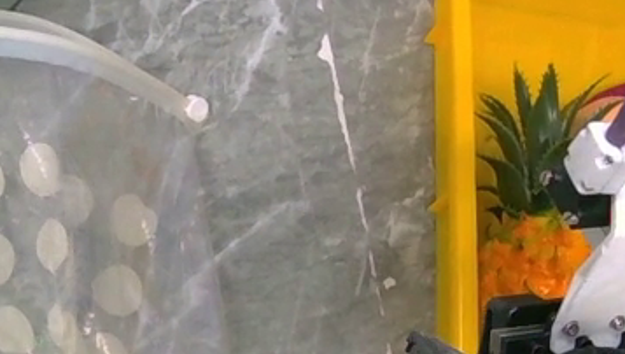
closer: the surface at (109,235) or the surface at (160,41)	The surface at (109,235)
the surface at (160,41) → the surface at (300,34) length	10 cm
the surface at (442,311) depth	45 cm
